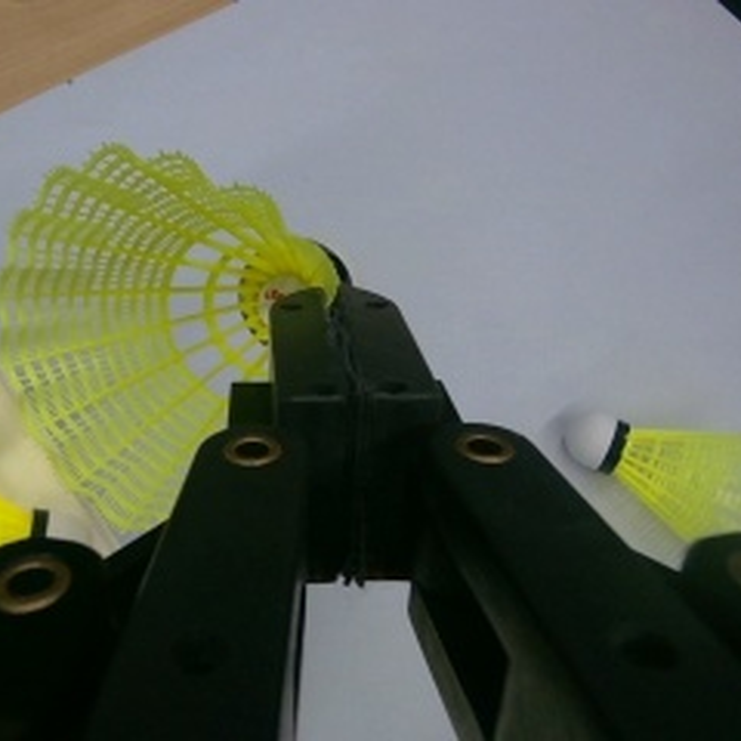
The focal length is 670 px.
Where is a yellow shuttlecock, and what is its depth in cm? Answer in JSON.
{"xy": [702, 477], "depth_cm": 29.3}
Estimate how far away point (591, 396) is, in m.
0.342
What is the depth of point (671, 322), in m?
0.362
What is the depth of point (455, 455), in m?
0.078
